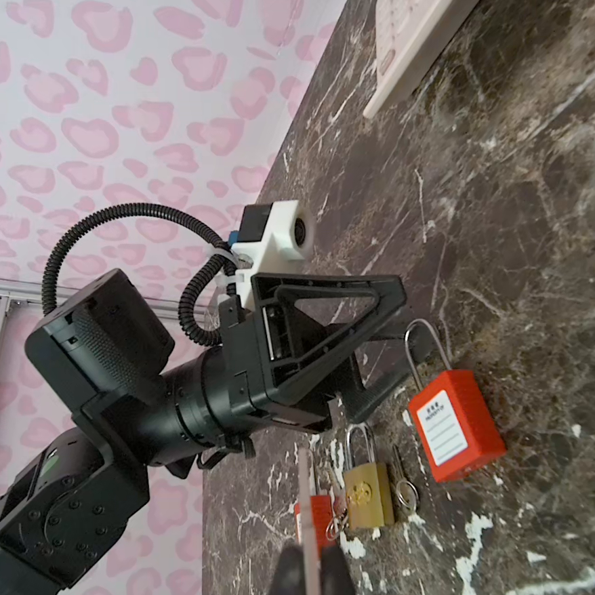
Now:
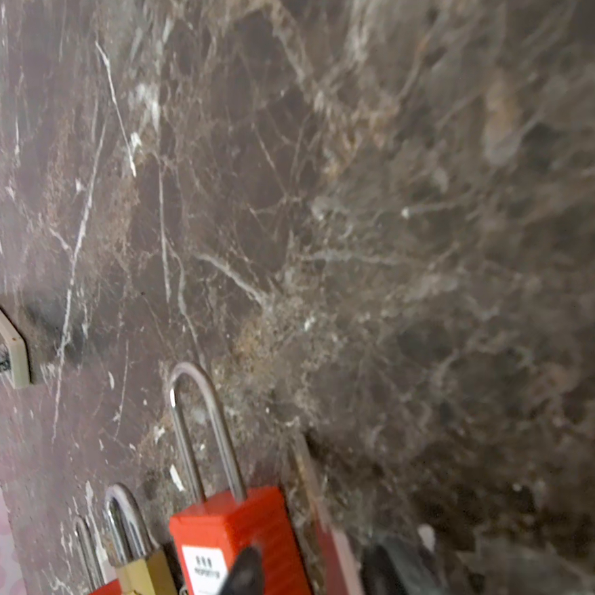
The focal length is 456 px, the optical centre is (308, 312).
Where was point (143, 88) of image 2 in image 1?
[445, 199]
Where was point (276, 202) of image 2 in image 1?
[521, 267]
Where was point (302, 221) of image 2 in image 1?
[535, 278]
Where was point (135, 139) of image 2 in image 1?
[430, 223]
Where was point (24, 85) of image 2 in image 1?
[342, 177]
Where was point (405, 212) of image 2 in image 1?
[591, 279]
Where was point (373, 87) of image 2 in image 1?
[585, 226]
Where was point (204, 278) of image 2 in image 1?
[463, 301]
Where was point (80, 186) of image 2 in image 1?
[375, 241]
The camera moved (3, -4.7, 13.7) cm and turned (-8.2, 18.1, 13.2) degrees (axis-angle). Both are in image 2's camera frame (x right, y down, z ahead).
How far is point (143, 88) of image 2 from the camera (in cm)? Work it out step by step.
Match in image 1: (445, 199)
Lens distortion: small, but non-square pixels can throw off triangulation
Depth ~ 15.7 cm
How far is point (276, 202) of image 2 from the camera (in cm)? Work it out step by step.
Match in image 1: (521, 267)
Lens distortion: small, but non-square pixels can throw off triangulation
Depth ~ 11.4 cm
